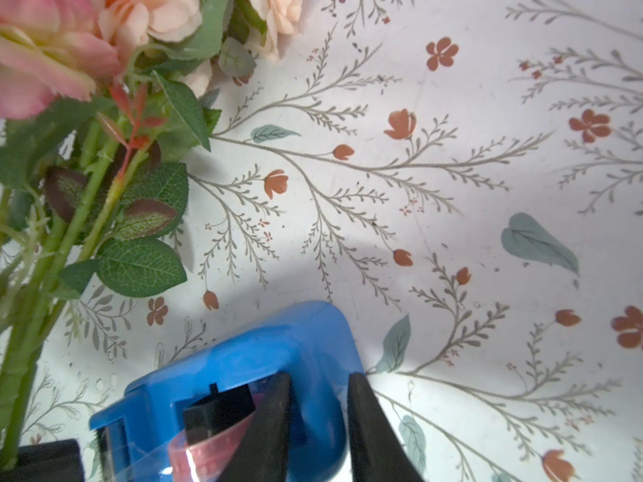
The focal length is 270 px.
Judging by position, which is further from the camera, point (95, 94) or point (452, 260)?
point (452, 260)

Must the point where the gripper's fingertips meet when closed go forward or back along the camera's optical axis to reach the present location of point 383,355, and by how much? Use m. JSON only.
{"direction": "forward", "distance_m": 0.036}

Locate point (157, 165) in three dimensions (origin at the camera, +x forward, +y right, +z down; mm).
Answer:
(128, -79, -34)

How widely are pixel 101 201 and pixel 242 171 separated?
0.070 meters

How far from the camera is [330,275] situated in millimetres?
142

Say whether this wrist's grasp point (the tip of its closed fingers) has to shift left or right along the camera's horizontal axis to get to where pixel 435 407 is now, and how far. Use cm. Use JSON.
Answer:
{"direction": "right", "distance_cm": 5.1}

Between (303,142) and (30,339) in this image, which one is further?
(303,142)

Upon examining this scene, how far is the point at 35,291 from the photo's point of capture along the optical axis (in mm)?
104

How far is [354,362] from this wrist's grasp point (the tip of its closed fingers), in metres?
0.033

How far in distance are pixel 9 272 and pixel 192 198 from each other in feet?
0.284

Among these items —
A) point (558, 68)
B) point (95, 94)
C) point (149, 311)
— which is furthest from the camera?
point (149, 311)

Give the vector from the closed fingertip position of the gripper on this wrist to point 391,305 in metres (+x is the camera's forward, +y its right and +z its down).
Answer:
(0.037, 0.034, -0.020)

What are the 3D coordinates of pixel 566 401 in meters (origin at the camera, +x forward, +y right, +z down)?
(0.112, 0.100, 0.061)

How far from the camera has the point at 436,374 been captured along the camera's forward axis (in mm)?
125

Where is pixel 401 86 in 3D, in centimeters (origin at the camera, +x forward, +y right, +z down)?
(14.3, 4.3, -7.7)

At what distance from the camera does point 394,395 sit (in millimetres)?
129

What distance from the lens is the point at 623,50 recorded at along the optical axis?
119 millimetres

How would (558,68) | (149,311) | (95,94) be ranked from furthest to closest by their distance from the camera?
(149,311), (558,68), (95,94)

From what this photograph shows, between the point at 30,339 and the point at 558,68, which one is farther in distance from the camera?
the point at 558,68

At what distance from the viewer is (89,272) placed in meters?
0.113

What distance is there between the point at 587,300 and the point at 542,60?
10.4 cm

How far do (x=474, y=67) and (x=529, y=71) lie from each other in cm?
2.4

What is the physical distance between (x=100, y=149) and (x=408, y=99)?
14.7cm

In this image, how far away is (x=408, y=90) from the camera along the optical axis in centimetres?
14.2

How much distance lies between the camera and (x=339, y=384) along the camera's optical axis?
3.95 inches

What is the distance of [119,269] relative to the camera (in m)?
0.122

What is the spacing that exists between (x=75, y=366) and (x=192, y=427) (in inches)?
5.97
